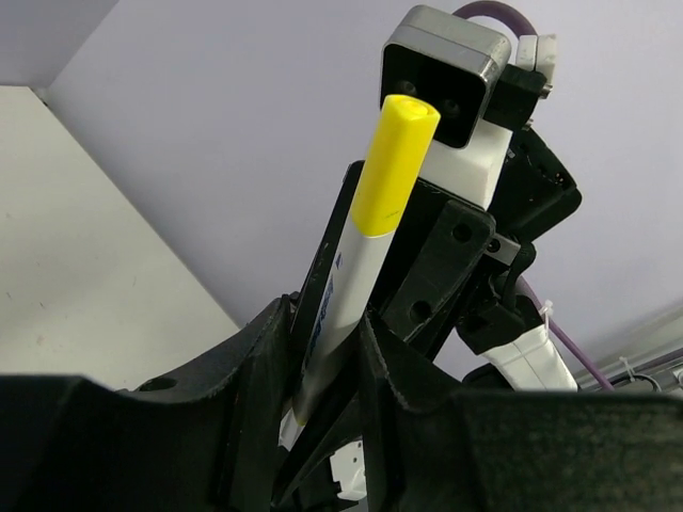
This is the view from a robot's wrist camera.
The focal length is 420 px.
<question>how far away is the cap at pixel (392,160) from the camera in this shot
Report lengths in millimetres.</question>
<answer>95 mm</answer>
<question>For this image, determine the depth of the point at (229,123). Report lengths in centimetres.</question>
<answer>72.6 cm</answer>
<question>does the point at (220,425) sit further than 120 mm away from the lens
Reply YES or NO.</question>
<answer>NO</answer>
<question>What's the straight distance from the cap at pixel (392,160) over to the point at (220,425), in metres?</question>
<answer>0.065 m</answer>
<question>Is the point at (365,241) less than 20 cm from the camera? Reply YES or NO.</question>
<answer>YES</answer>
